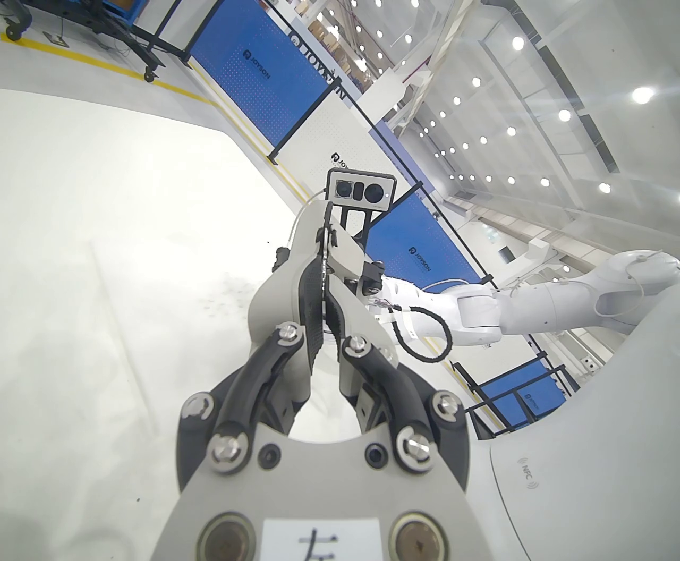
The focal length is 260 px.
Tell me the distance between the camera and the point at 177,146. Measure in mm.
447
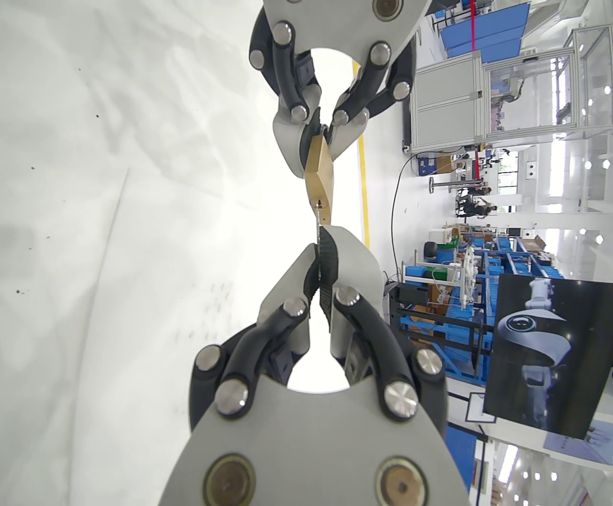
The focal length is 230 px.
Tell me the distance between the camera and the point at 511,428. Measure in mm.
2224
